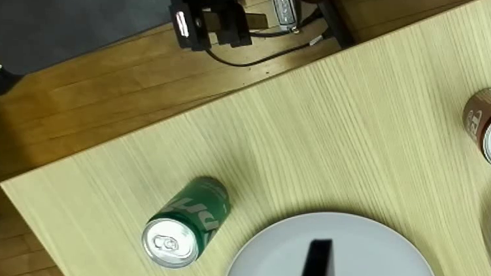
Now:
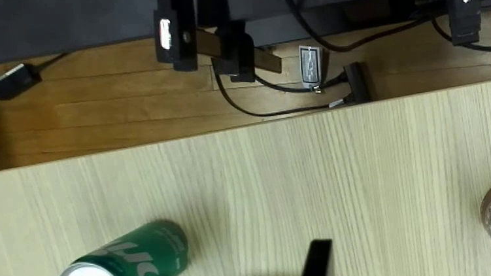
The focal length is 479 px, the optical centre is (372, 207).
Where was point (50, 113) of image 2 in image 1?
[47, 99]
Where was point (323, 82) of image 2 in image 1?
[300, 22]
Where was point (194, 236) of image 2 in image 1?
[231, 185]
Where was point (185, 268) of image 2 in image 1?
[230, 212]
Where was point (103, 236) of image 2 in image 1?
[156, 198]
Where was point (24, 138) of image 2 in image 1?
[30, 128]
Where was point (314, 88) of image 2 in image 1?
[292, 29]
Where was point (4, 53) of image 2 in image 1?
[43, 61]
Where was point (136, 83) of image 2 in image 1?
[121, 55]
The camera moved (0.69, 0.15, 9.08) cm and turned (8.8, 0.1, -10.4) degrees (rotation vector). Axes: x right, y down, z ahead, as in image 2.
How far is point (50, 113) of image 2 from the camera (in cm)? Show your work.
Match in image 1: (47, 99)
Lens distortion: small
Without the rotation = (47, 99) rotated by (-8.8, -0.1, 10.4) degrees = (73, 119)
Disparity in x = 73 - 50 = 23 px
Pixels from centre = 73 - 372 = -299 px
Depth = (focal length · move right - pixels from centre · move ahead) / disparity = (479 · 0.69 - (-299) · 9.08) / 23 = (330.51 - (-2714.92)) / 23 = 3045.43 / 23 = 132.4 cm
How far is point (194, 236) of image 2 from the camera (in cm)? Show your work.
Match in image 1: (231, 185)
Lens distortion: small
Without the rotation = (231, 185) rotated by (-8.8, -0.1, 10.4) degrees = (230, 233)
Disparity in x = 230 - 194 = 36 px
Pixels from centre = 230 - 372 = -142 px
Depth = (focal length · move right - pixels from centre · move ahead) / disparity = (479 · 0.69 - (-142) · 9.08) / 36 = (330.51 - (-1289.36)) / 36 = 1619.87 / 36 = 45.0 cm
